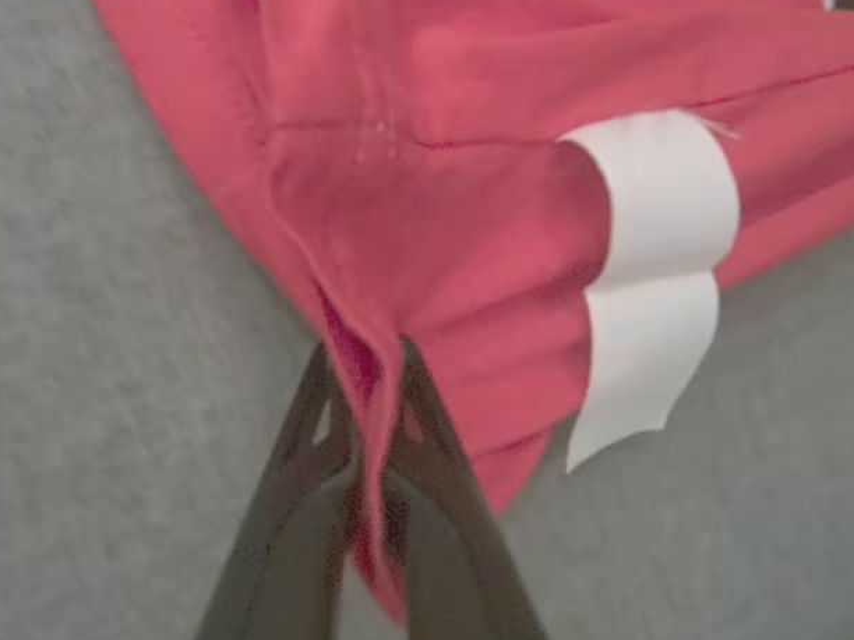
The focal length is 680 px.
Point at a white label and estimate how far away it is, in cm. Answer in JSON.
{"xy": [650, 251], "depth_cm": 11.2}
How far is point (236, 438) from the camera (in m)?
0.111
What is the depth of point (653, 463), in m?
0.138
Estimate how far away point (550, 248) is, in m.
0.115
